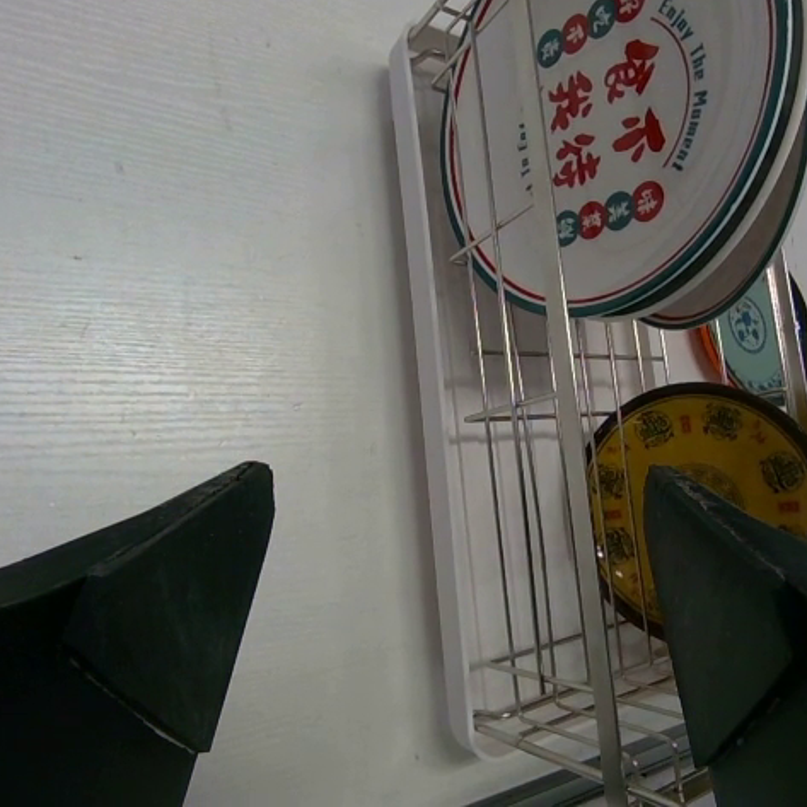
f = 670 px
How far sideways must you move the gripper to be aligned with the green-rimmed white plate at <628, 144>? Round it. Maybe 7 cm right.
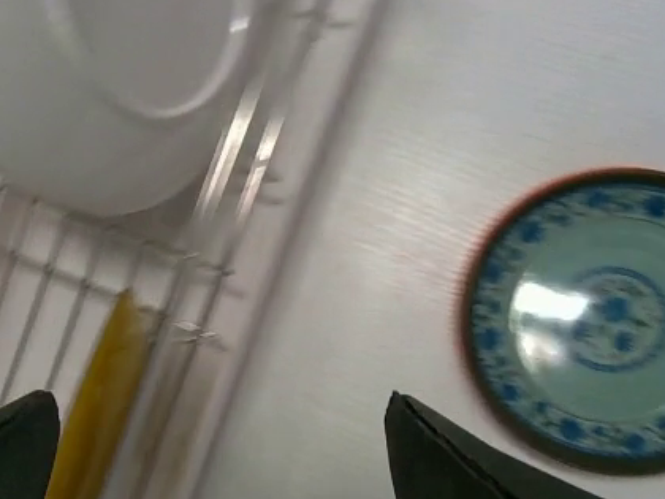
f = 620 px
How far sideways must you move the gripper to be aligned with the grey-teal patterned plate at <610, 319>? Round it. Maybe 19 cm right.
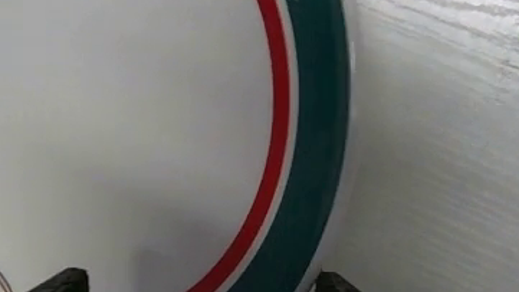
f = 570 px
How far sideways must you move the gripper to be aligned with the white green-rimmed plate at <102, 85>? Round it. Maybe 4 cm left.
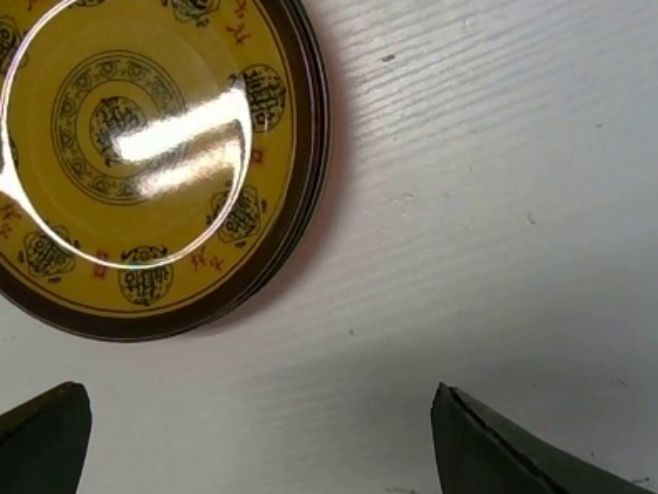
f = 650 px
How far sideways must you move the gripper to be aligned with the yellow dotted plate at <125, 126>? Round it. Maybe 5 cm left.
